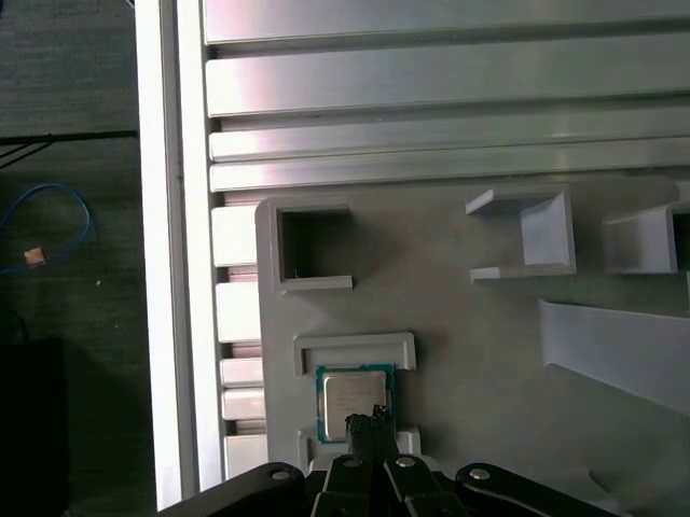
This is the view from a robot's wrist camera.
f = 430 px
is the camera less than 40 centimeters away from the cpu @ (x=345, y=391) yes
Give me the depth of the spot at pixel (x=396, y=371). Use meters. 0.21 meters
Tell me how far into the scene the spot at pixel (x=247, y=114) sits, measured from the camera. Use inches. 9 inches
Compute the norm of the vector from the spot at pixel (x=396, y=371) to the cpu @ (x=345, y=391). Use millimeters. 30 millimeters
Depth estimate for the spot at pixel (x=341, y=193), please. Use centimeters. 22 centimeters
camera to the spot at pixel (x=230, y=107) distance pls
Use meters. 0.23 meters
